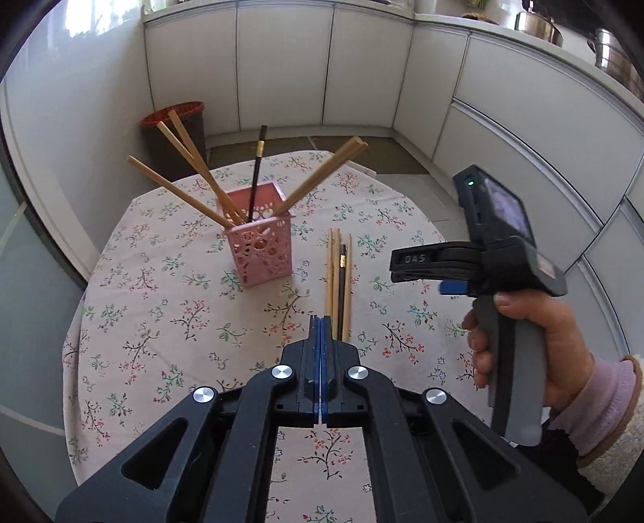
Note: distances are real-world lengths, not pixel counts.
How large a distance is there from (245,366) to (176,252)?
20.5 cm

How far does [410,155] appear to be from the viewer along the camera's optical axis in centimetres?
114.1

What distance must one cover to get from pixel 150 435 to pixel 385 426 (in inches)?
2.61

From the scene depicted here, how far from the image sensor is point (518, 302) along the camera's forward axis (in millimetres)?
115

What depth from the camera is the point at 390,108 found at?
1.09 metres

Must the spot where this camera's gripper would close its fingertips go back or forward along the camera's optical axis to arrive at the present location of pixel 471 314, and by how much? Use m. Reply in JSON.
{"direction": "forward", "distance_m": 0.039}

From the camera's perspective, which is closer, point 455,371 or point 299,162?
point 455,371

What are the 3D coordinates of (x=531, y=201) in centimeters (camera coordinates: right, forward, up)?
(63.3, 53.2, 18.5)

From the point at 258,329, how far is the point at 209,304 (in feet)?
0.23

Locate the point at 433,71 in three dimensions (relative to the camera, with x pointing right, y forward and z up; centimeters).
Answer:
(47.7, 74.3, 82.0)

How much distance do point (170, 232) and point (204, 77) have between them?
861mm

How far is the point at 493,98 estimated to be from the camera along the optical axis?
0.54 meters

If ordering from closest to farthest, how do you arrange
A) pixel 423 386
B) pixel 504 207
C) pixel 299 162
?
pixel 504 207
pixel 423 386
pixel 299 162

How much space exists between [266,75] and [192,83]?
1.062ft

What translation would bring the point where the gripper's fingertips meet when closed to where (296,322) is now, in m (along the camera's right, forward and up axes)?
(-0.029, 0.150, -0.034)

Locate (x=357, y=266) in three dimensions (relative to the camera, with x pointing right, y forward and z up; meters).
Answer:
(0.048, 0.338, -0.005)

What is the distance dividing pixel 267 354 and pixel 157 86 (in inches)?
45.33

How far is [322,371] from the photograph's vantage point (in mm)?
85

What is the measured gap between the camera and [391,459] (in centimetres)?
4.4

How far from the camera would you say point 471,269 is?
0.14 m

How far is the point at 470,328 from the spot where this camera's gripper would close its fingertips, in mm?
125

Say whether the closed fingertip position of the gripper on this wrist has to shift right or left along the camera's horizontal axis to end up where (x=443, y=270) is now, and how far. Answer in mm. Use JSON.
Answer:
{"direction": "right", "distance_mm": 89}

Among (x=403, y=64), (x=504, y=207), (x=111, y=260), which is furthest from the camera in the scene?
(x=403, y=64)

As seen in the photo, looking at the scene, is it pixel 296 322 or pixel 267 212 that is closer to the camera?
pixel 296 322

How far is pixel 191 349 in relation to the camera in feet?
0.80

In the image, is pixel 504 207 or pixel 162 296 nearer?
pixel 504 207

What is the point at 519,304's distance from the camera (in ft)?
0.38
